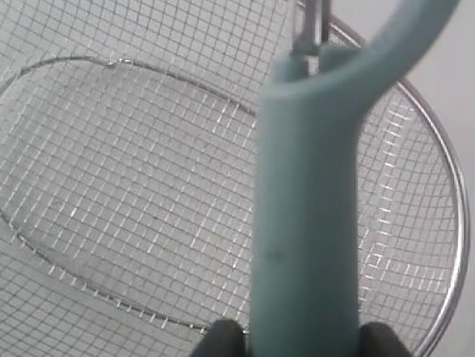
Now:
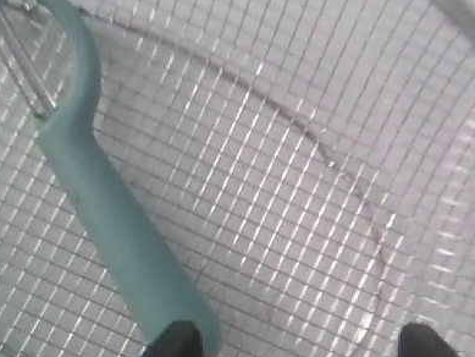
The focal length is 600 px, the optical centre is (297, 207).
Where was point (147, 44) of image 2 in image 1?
[180, 83]
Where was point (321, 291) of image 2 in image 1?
hidden
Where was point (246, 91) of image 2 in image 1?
[244, 112]
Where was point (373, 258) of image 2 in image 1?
hidden
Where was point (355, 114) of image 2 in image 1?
hidden
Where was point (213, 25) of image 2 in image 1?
[223, 70]
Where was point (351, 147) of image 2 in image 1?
hidden
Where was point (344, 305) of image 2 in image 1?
hidden
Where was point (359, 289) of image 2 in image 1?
hidden
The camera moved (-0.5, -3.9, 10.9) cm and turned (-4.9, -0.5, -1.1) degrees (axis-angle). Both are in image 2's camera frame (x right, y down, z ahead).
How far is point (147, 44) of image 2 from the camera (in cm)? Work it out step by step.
Same point in image 1: (180, 83)
Lens distortion: small
Without the rotation = (180, 83) rotated by (4.9, 0.5, 1.1) degrees = (186, 26)
Shift in x = 186 - 147 = 39 px
Pixels from centre = 186 - 297 = -111 px
Depth = (focal length · move right - pixels from centre · move ahead) / shift = (600 · (-0.5) - (-111) · 10.9) / 39 = (-300 - (-1209.9)) / 39 = 909.9 / 39 = 23.3 cm
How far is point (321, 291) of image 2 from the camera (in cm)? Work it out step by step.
Same point in image 1: hidden, so can't triangulate
Estimated depth ≈ 22.7 cm
